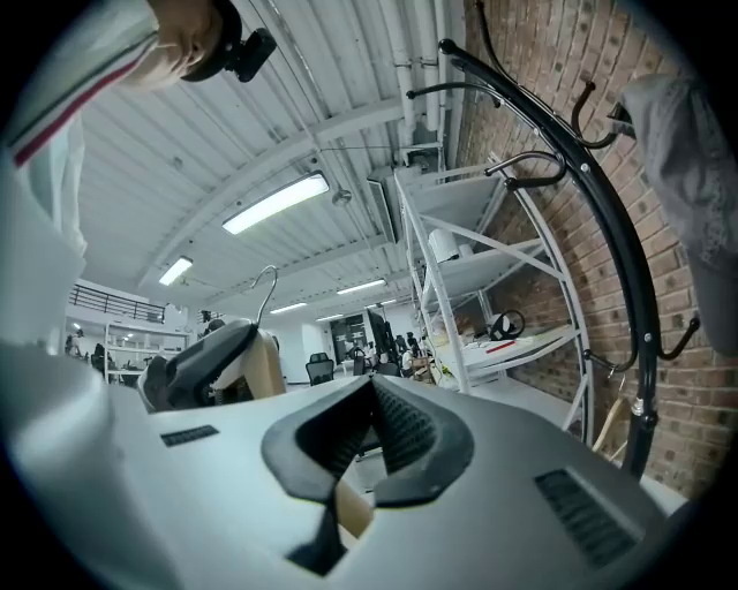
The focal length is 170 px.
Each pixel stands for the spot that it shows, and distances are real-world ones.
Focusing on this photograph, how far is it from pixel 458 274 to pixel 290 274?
3.27m

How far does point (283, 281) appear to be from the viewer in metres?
3.67

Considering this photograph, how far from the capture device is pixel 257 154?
3.919 feet

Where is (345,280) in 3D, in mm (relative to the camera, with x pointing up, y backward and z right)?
(259, -3962, -571)

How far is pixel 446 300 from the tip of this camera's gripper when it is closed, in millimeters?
605

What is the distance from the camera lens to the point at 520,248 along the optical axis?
622mm

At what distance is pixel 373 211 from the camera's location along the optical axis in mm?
2349

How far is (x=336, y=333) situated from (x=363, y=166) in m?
3.45

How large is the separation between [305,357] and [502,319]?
400.5cm

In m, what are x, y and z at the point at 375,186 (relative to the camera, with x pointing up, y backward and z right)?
(1.069, -1.598, 0.052)

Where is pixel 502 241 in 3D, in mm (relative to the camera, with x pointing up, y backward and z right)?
(369, -1069, 965)

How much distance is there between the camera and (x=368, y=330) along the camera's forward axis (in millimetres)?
3925

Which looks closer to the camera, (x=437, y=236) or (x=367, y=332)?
(x=437, y=236)

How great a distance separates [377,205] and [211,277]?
364.7 cm

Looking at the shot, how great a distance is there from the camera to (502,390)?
1.14 m

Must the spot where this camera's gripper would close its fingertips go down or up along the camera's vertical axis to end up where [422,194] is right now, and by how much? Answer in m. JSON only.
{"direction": "up", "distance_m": 0.576}

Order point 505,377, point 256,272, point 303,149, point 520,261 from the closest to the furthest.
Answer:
1. point 520,261
2. point 303,149
3. point 505,377
4. point 256,272

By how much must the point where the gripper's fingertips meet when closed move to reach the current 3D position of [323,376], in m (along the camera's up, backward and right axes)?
(-1.563, -2.969, -0.886)

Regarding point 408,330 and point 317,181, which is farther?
point 408,330

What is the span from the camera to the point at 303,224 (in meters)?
2.29

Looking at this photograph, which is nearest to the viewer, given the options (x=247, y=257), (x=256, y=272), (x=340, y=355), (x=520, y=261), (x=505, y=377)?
(x=520, y=261)

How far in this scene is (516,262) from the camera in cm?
85.4

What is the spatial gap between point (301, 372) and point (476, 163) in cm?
464.9

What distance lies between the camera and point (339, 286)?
397.4cm

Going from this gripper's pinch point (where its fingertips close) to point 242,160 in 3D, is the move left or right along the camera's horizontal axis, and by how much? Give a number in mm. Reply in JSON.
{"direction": "left", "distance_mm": 1193}

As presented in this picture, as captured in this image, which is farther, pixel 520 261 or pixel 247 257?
pixel 247 257

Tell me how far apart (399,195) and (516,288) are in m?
1.39
